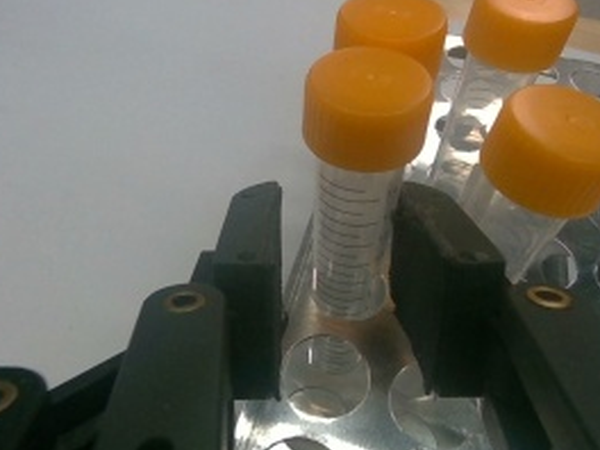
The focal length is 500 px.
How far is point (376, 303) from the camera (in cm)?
11.2
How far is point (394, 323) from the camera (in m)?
0.113
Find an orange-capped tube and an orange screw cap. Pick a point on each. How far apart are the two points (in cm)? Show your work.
Orange-capped tube: pixel (367, 82), depth: about 7.3 cm
Orange screw cap: pixel (521, 19), depth: about 9.7 cm
Gap across the image: about 3.9 cm
Depth gap = 9.7 - 7.3 = 2.4 cm
Total distance = sqrt(gap across the image^2 + depth gap^2) = sqrt(3.9^2 + 2.4^2) = 4.6 cm
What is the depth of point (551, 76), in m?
0.188
